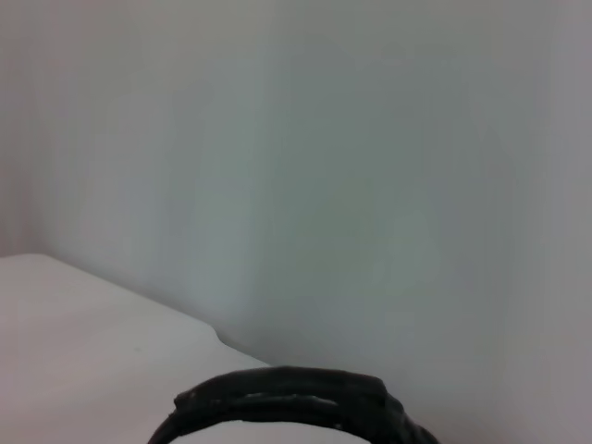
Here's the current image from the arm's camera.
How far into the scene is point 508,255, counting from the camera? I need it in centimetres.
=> 43.9 centimetres
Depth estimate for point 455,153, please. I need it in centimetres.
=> 45.5 centimetres
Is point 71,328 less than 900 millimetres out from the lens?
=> Yes
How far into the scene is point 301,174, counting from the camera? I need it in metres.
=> 0.557 metres
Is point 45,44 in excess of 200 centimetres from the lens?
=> No
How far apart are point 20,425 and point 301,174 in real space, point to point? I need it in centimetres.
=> 32.3 centimetres
